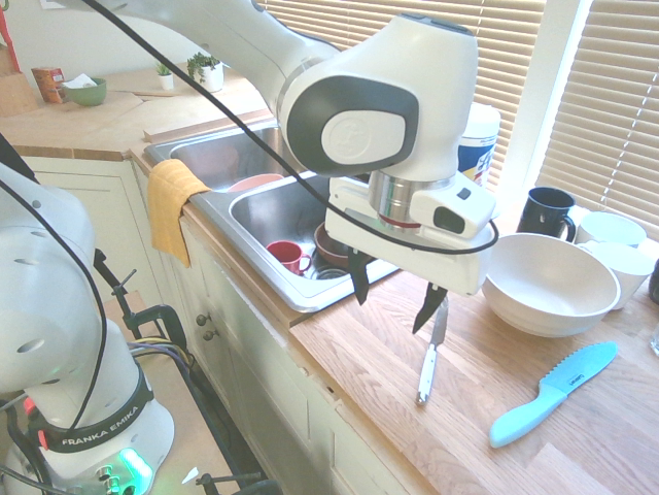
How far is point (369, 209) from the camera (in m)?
0.460
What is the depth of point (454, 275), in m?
0.430
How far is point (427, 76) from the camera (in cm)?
32.9
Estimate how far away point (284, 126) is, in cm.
34.5
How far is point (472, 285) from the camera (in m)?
0.419
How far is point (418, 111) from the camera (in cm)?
33.5
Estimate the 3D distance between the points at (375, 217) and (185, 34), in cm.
25.8
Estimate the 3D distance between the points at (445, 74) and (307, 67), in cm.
11.3
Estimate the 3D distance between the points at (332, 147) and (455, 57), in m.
0.122
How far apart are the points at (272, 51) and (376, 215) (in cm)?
19.8
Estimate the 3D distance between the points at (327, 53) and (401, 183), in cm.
13.4
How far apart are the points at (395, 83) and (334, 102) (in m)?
0.056
